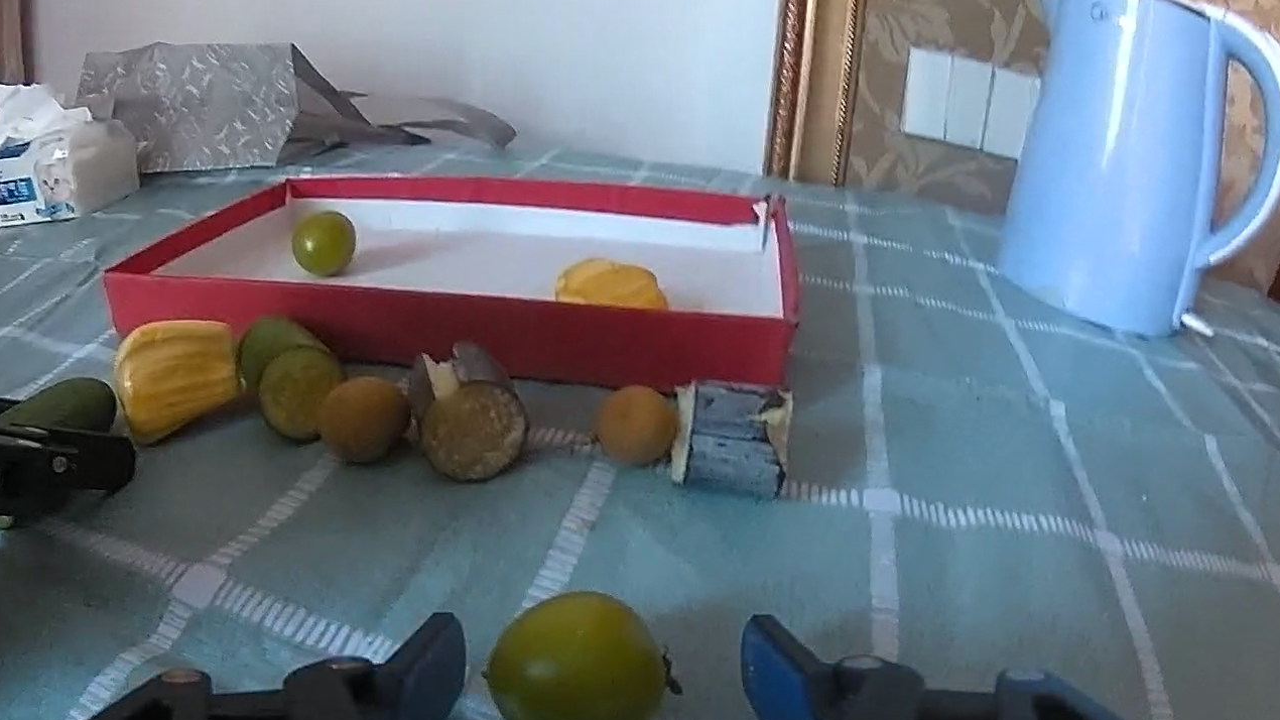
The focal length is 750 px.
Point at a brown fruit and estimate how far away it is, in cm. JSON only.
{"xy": [634, 428], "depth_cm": 23.7}
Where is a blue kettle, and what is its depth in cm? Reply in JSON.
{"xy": [1110, 232], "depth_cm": 38.8}
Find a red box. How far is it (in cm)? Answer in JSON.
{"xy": [455, 259], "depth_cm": 40.1}
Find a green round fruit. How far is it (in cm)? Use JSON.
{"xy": [578, 673], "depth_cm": 13.5}
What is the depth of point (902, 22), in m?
0.61
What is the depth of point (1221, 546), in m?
0.22
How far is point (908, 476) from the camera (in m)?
0.25
